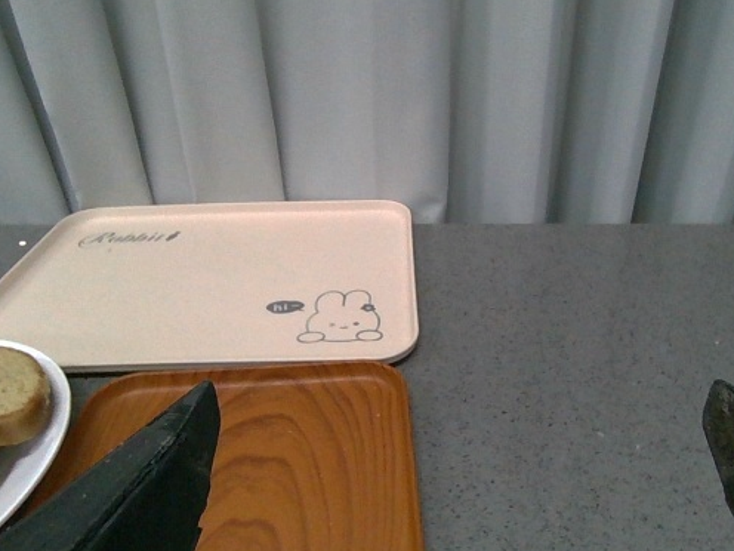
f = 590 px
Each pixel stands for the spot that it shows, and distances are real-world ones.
Between pixel (604,473) and pixel (196,288), the distance is 375mm.
Pixel (196,288) and pixel (604,473) differ in depth, and the closer of them is pixel (604,473).
The segment joining pixel (281,142) and pixel (712,28) has a length of 445mm.
Measured from the camera, the farther of pixel (487,282) and pixel (281,142) is pixel (281,142).
